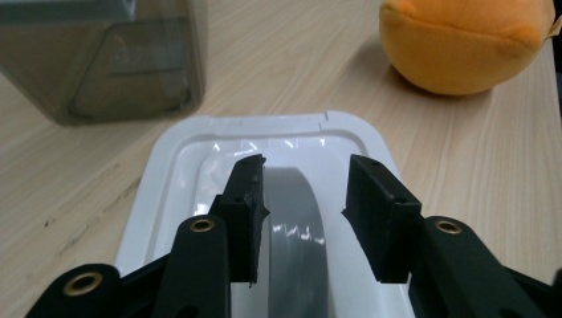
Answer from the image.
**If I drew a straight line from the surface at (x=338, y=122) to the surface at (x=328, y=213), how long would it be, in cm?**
Around 8.1 cm.

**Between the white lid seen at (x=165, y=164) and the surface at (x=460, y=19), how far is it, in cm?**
The distance is about 22.9 cm.

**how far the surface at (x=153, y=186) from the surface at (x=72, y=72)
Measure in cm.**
About 9.7 cm.

